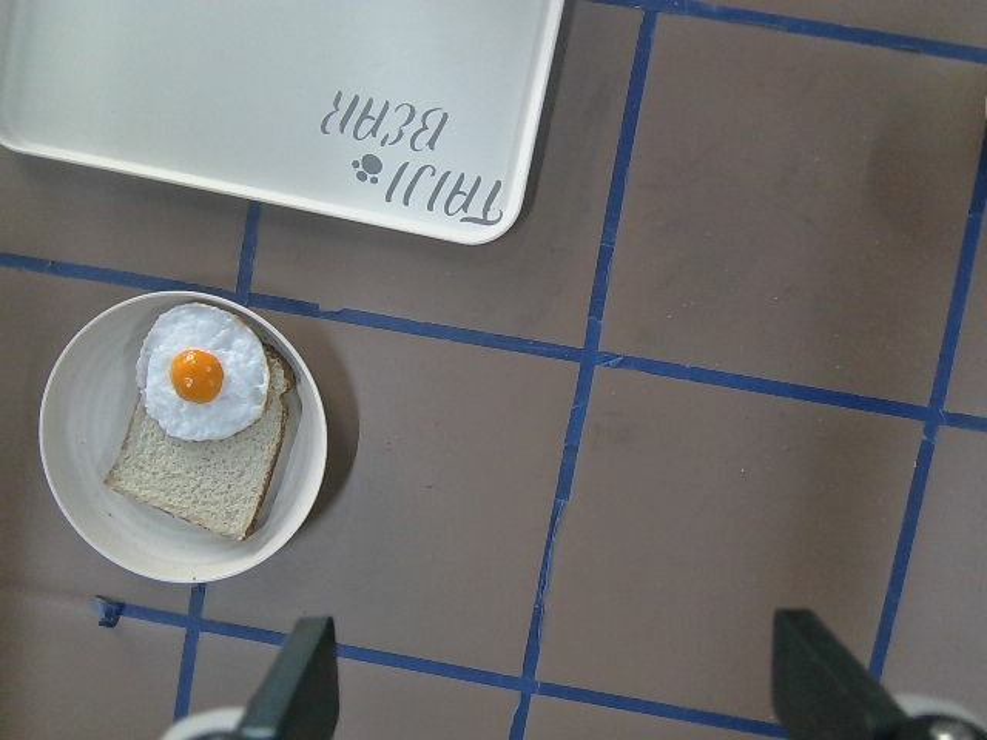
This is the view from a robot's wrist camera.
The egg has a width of 91 millimetres.
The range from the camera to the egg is 466 millimetres.
